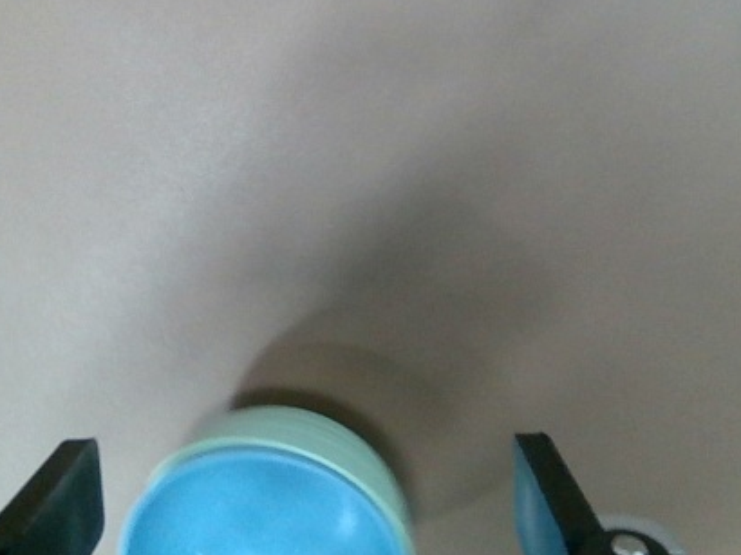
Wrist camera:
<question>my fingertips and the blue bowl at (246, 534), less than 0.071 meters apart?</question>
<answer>no</answer>
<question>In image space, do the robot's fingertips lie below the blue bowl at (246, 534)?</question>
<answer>no</answer>
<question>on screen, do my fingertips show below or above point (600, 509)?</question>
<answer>above</answer>
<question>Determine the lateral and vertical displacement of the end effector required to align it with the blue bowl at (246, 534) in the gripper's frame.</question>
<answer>0.037 meters left / 0.110 meters down</answer>
